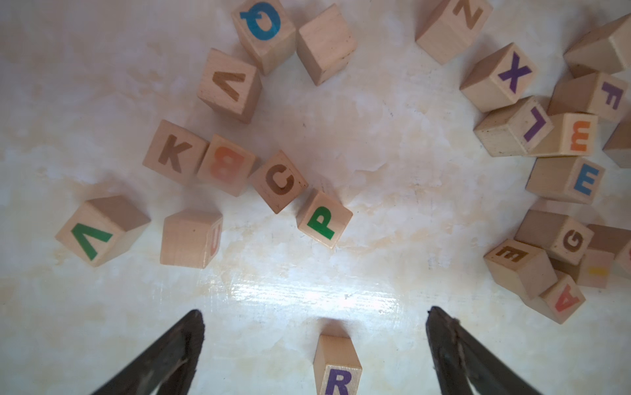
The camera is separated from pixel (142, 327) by 17.5 cm.
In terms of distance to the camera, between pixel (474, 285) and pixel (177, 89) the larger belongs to pixel (474, 285).
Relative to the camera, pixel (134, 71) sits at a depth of 15.9 cm.
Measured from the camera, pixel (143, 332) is 17.5 cm away.
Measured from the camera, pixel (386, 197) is 18.7 cm away.
